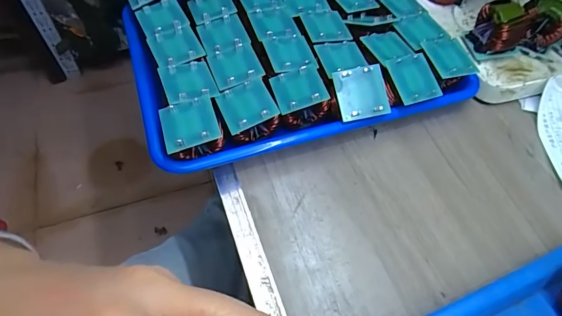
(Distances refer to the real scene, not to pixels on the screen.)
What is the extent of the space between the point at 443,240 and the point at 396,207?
0.05 metres

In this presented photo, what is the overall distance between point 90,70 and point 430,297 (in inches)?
58.24

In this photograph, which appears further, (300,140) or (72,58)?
(72,58)

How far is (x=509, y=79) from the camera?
1.278 feet

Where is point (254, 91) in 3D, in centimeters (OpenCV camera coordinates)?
(-2.4, -5.9, 33.5)

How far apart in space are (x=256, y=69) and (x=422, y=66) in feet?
0.52

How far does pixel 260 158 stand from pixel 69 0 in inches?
51.40

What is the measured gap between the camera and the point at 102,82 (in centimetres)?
142.1

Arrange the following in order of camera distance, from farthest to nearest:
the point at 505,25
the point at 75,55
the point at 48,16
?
1. the point at 75,55
2. the point at 48,16
3. the point at 505,25

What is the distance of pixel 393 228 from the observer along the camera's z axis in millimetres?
320

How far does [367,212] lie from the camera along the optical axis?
327 millimetres

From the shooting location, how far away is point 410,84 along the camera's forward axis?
35.0 cm

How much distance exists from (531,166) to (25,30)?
1.46 m

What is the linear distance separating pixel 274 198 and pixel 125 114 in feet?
4.13

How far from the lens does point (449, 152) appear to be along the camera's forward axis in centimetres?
36.7

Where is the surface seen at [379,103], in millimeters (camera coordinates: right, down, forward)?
(89, -49, 335)

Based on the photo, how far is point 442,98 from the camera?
0.36m

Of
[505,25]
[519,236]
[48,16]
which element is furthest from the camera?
[48,16]

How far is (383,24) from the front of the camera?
15.29 inches

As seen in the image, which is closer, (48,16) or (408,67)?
(408,67)

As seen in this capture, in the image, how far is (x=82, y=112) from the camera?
142.8 centimetres

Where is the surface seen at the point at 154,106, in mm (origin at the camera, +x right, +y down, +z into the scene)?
(-115, -47, 338)

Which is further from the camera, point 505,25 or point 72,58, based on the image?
point 72,58
